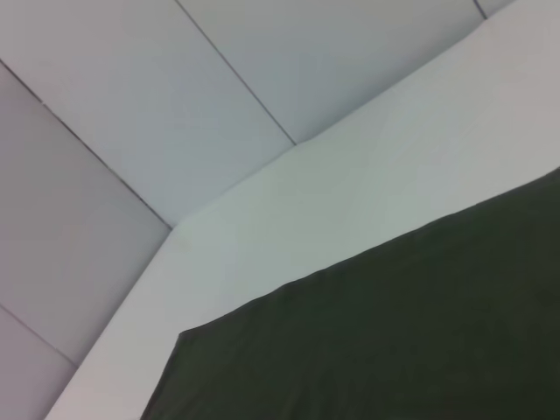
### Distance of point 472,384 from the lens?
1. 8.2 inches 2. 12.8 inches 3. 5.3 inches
2

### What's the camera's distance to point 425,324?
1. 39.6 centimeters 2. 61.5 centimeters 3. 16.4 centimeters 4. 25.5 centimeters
1

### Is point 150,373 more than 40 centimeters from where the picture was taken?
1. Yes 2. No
1

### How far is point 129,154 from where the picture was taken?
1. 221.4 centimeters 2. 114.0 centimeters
2

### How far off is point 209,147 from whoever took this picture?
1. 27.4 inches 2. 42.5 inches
2

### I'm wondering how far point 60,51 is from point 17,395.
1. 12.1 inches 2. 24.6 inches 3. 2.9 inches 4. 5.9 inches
2

